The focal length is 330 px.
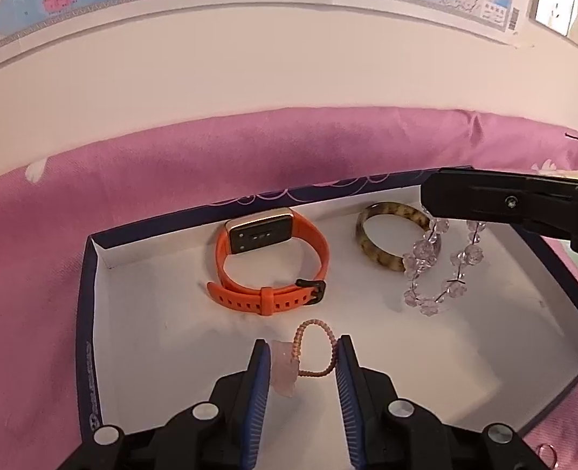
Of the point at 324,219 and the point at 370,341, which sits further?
the point at 324,219

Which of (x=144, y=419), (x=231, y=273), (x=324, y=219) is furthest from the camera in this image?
(x=324, y=219)

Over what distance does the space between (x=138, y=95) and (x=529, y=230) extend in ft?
0.871

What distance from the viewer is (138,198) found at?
253 mm

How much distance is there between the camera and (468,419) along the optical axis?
0.133 metres

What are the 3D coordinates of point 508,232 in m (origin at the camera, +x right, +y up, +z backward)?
(0.175, 0.005, -0.224)

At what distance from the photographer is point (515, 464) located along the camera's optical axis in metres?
0.046

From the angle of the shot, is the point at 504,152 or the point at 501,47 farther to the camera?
the point at 504,152

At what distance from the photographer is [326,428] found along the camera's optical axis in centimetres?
13.4

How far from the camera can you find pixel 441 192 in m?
0.121

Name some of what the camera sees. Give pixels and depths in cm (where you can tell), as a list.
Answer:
- pale pink charm (287,367): 12.6 cm
- orange smart band (270,260)
- white tray (147,346): 15.8 cm
- clear crystal bead bracelet (440,271)
- tortoiseshell bangle (392,238)

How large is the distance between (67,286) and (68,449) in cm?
10.8

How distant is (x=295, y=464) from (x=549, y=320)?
198 mm

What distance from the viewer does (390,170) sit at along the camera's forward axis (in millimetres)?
314

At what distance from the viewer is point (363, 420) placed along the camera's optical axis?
7.3 centimetres

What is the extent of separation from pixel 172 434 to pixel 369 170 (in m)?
0.286

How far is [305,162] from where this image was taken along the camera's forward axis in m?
0.285

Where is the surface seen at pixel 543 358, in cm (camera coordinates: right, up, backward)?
(16.5, -7.6, -15.6)
